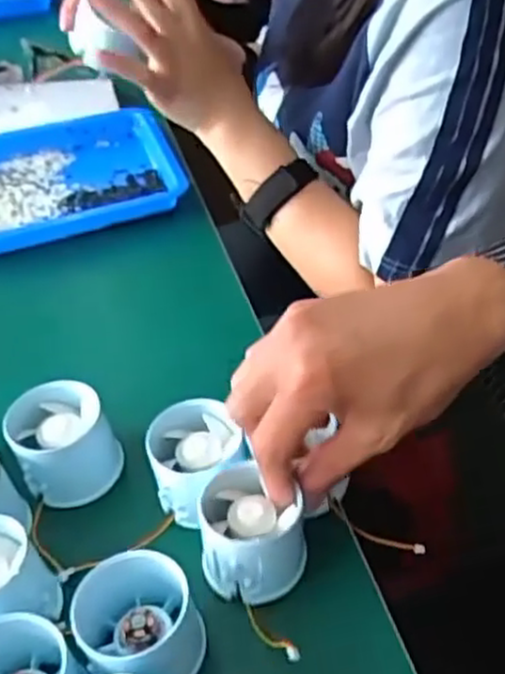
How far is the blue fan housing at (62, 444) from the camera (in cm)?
41.6
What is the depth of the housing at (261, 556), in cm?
37.4
